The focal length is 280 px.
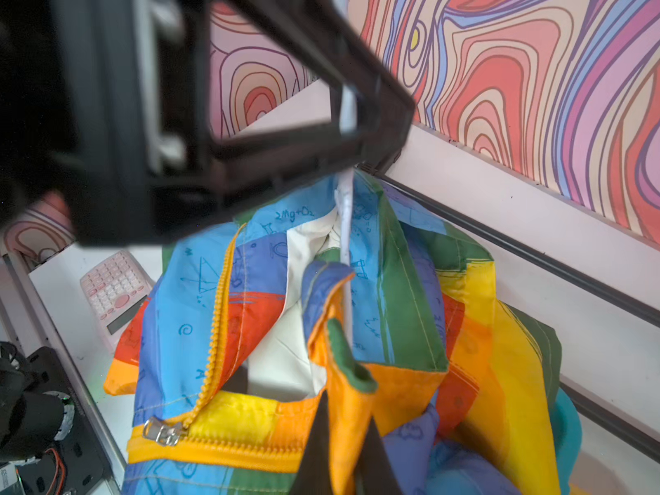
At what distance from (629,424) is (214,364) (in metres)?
0.44

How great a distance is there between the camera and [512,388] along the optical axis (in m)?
0.20

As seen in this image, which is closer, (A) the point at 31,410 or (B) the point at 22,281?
(A) the point at 31,410

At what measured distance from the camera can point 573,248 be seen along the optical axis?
0.44m

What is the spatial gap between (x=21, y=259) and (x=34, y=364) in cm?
21.1

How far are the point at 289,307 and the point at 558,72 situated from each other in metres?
0.54

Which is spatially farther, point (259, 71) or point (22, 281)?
point (259, 71)

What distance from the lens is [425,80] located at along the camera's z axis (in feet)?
1.89

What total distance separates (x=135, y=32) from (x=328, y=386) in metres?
0.09

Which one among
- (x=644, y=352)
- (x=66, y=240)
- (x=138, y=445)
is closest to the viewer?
(x=138, y=445)

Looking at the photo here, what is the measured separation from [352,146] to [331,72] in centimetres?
2.1

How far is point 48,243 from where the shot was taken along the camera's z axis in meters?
0.53

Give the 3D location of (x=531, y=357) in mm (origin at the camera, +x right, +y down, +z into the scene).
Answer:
(166, 84, 221)

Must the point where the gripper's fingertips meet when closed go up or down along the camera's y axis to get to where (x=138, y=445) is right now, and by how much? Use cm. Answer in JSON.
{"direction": "down", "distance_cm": 4.9}

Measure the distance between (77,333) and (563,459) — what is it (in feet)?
1.94

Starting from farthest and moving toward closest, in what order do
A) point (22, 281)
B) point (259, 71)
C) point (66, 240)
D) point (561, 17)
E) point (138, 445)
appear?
point (259, 71) > point (66, 240) > point (22, 281) > point (561, 17) > point (138, 445)

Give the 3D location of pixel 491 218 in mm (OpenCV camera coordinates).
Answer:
(285, -48, 477)

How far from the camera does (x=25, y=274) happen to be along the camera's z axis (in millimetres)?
470

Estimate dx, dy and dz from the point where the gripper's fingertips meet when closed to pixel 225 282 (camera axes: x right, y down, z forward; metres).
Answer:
(-0.076, -0.028, 0.098)

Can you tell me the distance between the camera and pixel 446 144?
0.58 meters

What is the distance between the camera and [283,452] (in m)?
0.14

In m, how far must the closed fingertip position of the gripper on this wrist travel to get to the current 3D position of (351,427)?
0.03

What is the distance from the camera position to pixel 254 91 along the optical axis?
66.1 cm

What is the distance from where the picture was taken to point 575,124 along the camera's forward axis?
0.44m

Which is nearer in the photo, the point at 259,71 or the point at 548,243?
the point at 548,243

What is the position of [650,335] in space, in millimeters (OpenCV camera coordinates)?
(443, 112, 362)

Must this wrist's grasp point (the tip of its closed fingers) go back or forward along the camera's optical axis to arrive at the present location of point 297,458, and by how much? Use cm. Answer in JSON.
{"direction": "forward", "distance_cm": 4.6}
